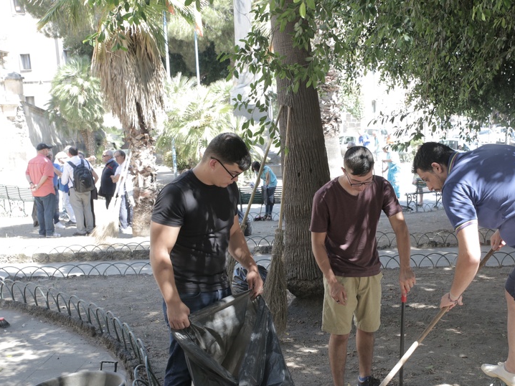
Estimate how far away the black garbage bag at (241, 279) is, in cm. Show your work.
Endpoints: (232, 278), (266, 278)
Physical span ≈ 23.4 cm
Span in the image = 266 − 232 = 34 px
Focal length ≈ 630 px
Depth = focal length × physical span / span in the image = 630 × 23.4 / 34 = 433.6 cm
